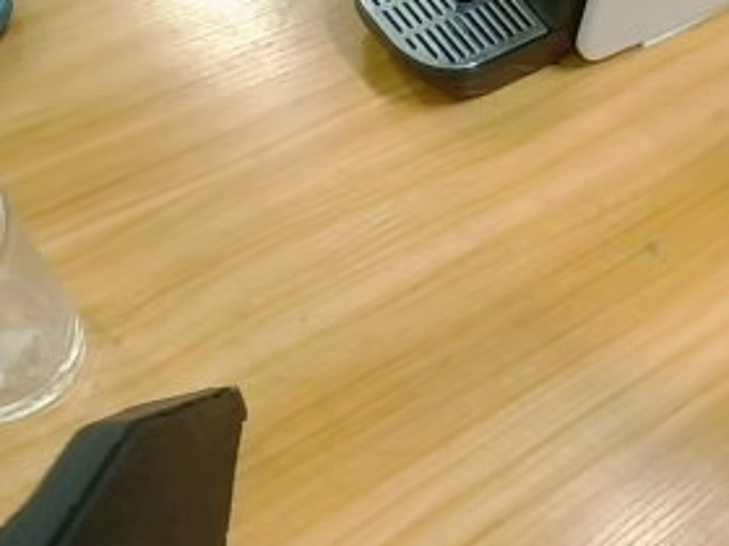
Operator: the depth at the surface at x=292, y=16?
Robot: around 449 mm
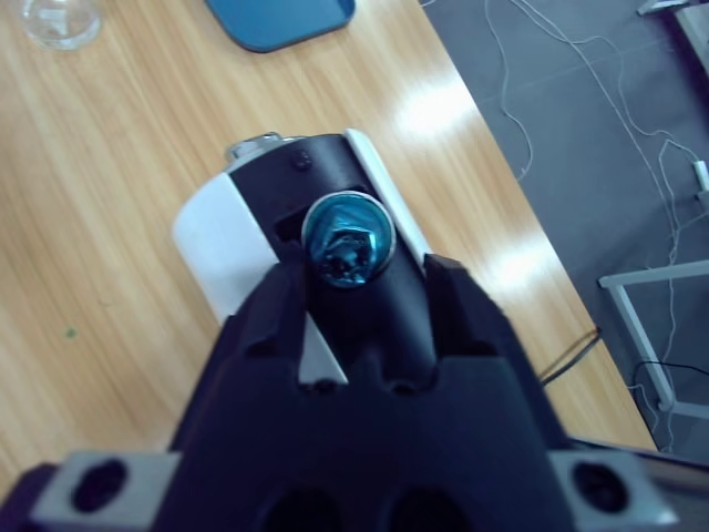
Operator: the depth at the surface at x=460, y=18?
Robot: around 1600 mm
